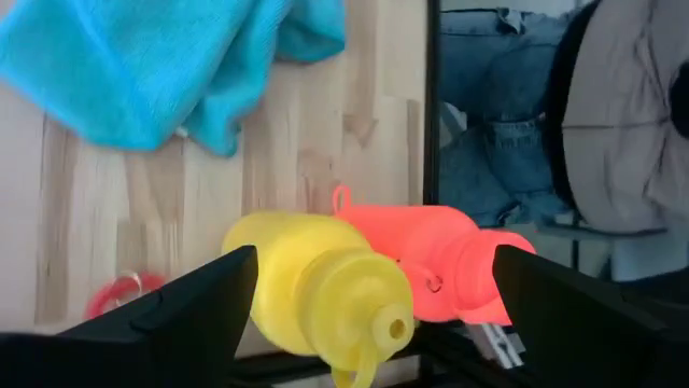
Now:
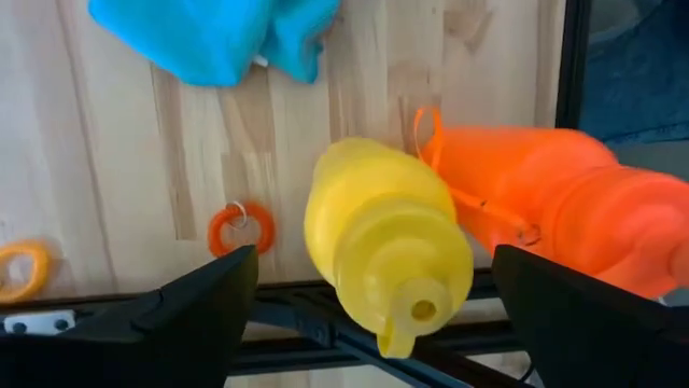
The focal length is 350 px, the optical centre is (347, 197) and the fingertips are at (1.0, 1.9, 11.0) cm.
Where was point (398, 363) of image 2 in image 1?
out of view
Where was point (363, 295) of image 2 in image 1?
[334, 332]
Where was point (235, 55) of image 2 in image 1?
[160, 121]
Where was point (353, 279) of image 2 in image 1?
[326, 318]
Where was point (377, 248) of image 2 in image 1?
[345, 288]
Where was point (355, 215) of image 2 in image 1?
[314, 266]
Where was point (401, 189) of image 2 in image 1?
[346, 243]
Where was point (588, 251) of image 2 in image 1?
[481, 289]
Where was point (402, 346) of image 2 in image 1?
[367, 375]
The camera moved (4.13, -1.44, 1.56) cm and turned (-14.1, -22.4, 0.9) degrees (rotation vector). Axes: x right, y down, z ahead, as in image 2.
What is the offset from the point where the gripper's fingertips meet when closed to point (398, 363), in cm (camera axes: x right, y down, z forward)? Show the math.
In image 1: out of view, so can't triangulate
Estimated depth ≈ 21.2 cm
Right of the camera = (x - centre x) * depth / focal length = (398 - 347) * 21.2 / 350 = 3.1 cm
Down from the camera = (y - centre y) * depth / focal length = (363 - 197) * 21.2 / 350 = 10.1 cm
From the fingertips = (right, down, depth) - fingertips = (3.1, 10.1, 21.2) - (1.0, 1.9, 11.0) = (2.1, 8.2, 10.2) cm
Would the fingertips close on that exact spot? no
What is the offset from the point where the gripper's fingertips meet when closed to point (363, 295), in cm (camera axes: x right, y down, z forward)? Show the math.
In image 1: (334, 332)
Lens distortion: small
Without the rotation = (334, 332) rotated by (14.1, 22.4, -0.9) degrees = (475, 243)
Shift in x = 475 - 363 = 112 px
Pixels from centre = 475 - 347 = 128 px
Depth = (focal length * move right - pixels from centre * move ahead) / shift = (350 * 4.13 - 128 * 1.56) / 112 = (1445.5 - 199.68) / 112 = 1245.82 / 112 = 11.1 cm
Right of the camera = (x - centre x) * depth / focal length = (363 - 347) * 11.1 / 350 = 0.5 cm
Down from the camera = (y - centre y) * depth / focal length = (295 - 197) * 11.1 / 350 = 3.1 cm
From the fingertips = (right, down, depth) - fingertips = (0.5, 3.1, 11.1) - (1.0, 1.9, 11.0) = (-0.5, 1.2, 0.1) cm
Would the fingertips close on that exact spot? maybe
